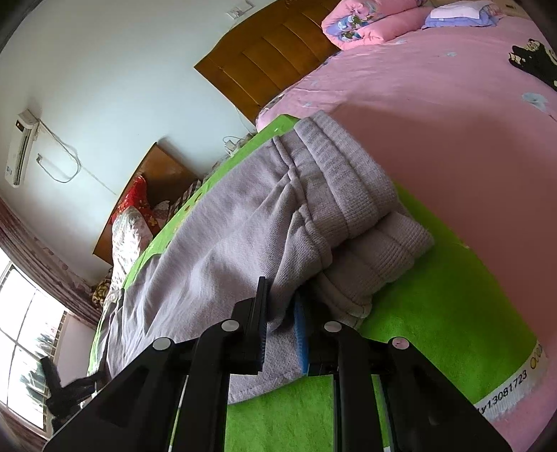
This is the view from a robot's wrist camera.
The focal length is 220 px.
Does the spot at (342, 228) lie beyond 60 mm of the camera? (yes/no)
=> yes
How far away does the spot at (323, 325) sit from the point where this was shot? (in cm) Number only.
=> 8.0
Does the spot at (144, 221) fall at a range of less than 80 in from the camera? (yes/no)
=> yes
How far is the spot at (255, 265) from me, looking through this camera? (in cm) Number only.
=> 14.4
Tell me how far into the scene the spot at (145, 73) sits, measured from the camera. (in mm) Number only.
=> 1092
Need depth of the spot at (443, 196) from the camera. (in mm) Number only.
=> 187
